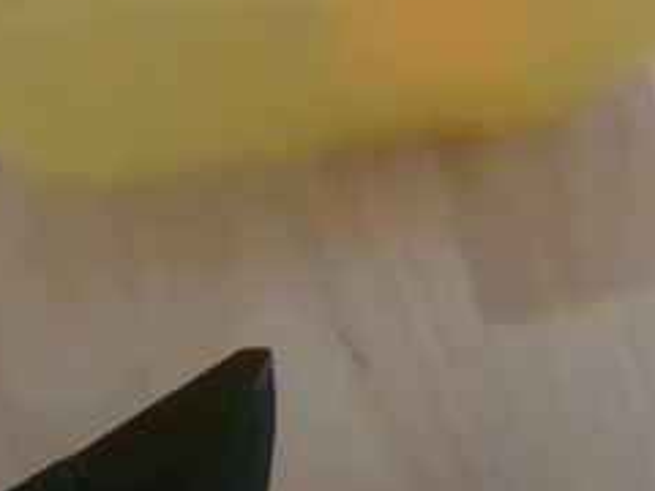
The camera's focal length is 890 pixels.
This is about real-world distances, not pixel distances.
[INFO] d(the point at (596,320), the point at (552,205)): 2.2 cm
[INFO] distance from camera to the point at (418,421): 14.3 cm
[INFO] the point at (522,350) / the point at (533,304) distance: 0.9 cm
